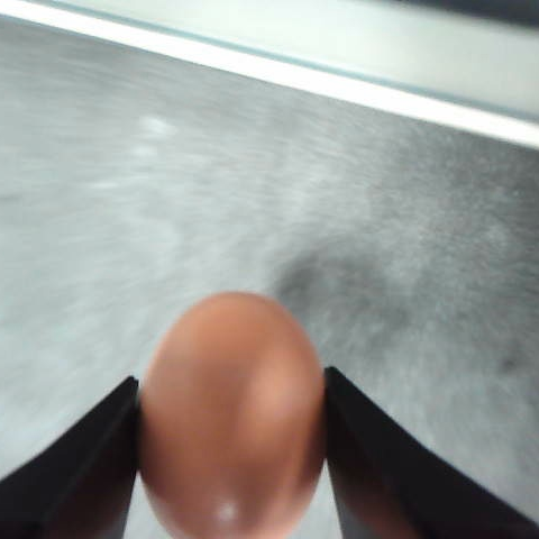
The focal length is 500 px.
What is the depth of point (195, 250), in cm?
18.7
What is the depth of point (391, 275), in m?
0.17
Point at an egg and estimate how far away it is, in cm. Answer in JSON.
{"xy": [231, 437], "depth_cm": 9.6}
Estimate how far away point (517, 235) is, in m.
0.16
